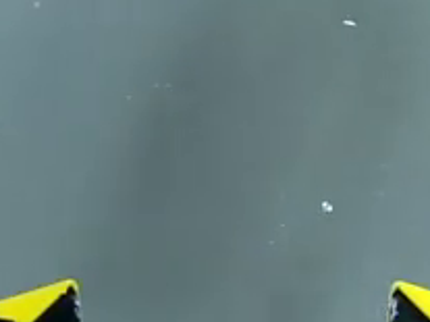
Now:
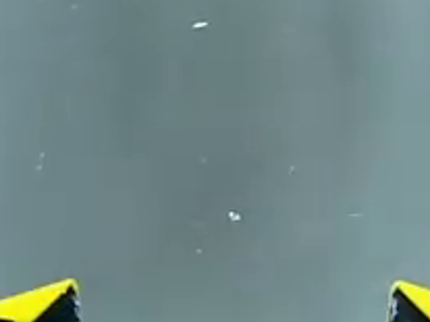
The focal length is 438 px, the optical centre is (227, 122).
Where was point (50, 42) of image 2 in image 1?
out of view
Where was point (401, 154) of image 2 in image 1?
out of view
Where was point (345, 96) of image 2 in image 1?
out of view
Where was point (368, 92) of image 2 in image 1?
out of view
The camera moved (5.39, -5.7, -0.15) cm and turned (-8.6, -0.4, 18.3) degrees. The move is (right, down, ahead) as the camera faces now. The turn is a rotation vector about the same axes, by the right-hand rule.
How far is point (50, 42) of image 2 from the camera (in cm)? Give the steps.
In image 1: out of view, so can't triangulate
Depth ~ 20.8 cm
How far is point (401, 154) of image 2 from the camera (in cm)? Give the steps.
In image 1: out of view, so can't triangulate
Depth ~ 22.4 cm
